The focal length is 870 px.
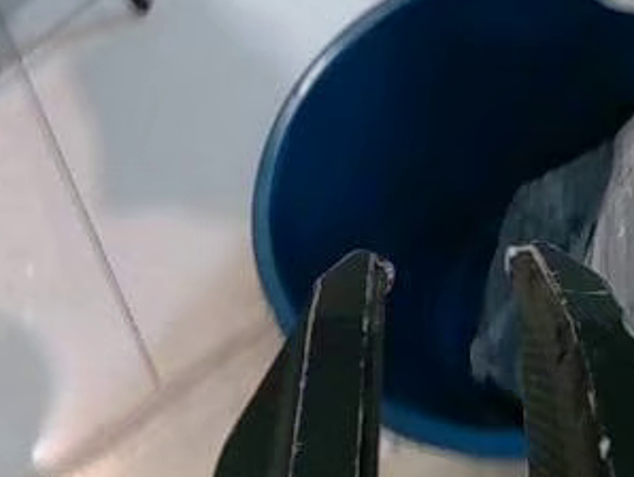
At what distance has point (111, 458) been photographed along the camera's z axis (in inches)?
32.93

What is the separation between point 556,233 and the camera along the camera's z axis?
2.141 ft

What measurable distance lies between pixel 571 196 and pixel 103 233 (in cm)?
50.7

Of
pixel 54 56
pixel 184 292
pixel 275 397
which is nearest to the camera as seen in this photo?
pixel 275 397

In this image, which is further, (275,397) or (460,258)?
(460,258)

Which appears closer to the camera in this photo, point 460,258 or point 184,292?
point 460,258

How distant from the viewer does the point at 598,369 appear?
7.7 cm

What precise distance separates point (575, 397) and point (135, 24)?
1.018 m

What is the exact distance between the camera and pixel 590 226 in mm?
605

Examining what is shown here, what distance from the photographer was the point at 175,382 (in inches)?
33.15

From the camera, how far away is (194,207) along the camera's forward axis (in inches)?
35.70

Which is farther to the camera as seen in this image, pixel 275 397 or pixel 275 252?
pixel 275 252

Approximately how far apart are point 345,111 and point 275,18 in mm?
439

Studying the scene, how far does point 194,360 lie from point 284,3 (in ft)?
1.314

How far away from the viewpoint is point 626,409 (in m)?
0.073

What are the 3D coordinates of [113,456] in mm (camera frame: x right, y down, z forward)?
(-187, 201, 837)

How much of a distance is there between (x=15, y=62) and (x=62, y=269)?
0.306m

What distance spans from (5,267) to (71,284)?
0.092 m

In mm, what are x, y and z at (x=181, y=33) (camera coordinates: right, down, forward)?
(-154, -236, 999)

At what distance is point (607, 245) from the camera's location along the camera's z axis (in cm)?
53.3

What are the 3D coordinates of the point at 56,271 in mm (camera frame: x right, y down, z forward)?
(-272, 33, 941)

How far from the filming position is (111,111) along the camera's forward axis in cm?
99.6

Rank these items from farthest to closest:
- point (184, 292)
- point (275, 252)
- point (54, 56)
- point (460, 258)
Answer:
point (54, 56) > point (184, 292) > point (460, 258) > point (275, 252)
